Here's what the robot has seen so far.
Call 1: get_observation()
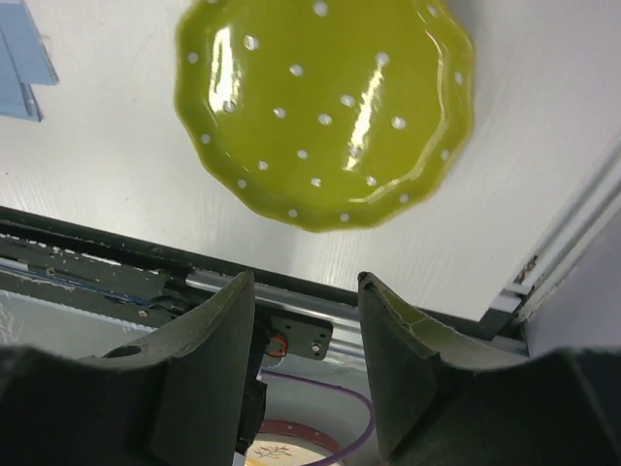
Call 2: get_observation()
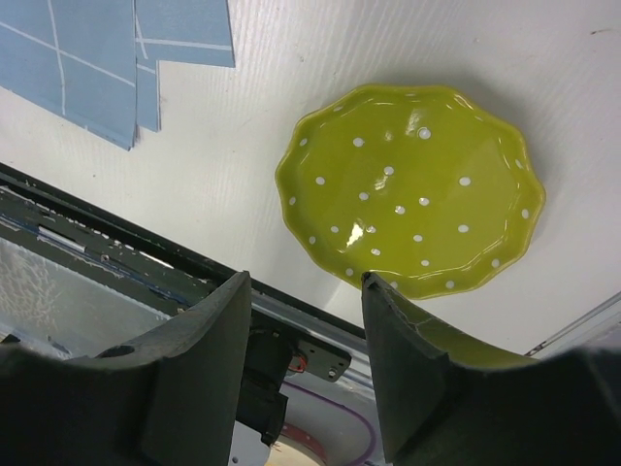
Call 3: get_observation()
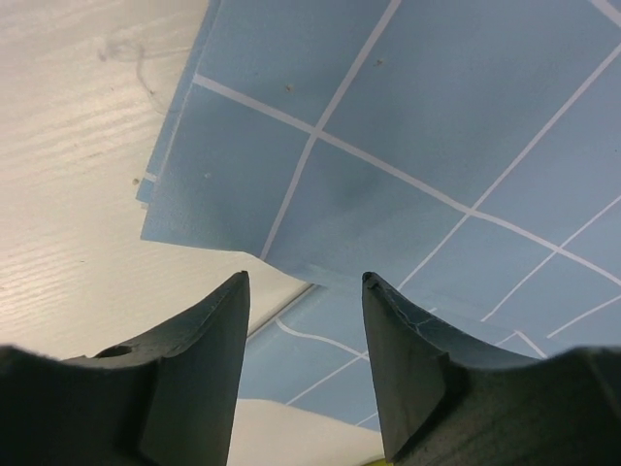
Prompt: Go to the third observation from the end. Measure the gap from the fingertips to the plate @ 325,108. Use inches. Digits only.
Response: 5.8

